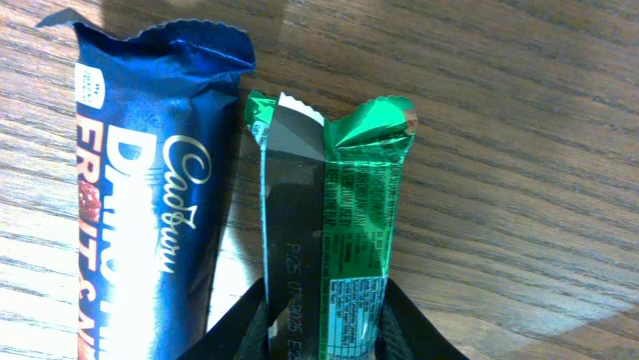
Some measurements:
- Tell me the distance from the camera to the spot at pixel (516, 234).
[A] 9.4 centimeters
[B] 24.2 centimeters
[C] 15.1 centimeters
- A
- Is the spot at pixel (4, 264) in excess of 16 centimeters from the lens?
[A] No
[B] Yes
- A
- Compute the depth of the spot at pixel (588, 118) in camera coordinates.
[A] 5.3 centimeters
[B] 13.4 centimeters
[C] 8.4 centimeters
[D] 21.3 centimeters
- C
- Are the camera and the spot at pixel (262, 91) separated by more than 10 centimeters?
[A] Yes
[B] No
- B
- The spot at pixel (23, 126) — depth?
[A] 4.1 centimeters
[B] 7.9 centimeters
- B
